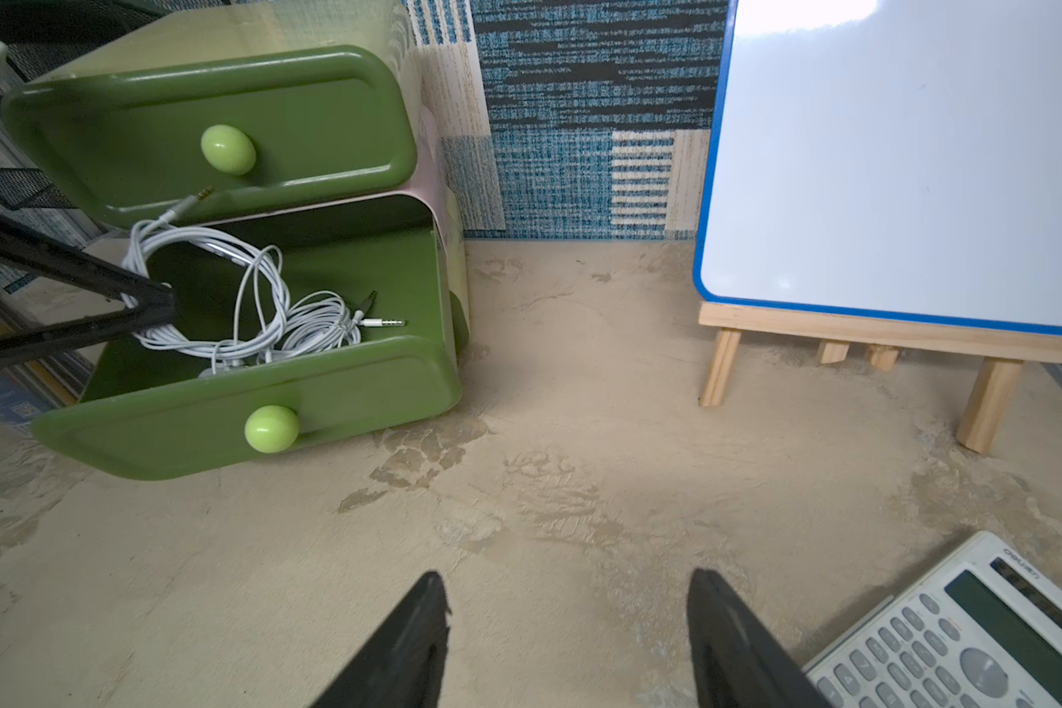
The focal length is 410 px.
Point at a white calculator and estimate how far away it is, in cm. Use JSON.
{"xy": [980, 651], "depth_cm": 20.7}
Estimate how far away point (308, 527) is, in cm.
28.8
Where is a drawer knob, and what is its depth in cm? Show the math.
Position in the image: (228, 148)
Edges: (218, 170), (238, 129)
Apparent span = √((238 - 218)² + (170 - 129)²) = 46 px
Real span ≈ 2.5 cm
Depth = focal length × real span / apparent span = 410 × 2.5 / 46 = 22.3 cm
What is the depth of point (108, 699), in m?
0.228
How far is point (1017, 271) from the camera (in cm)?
24.1
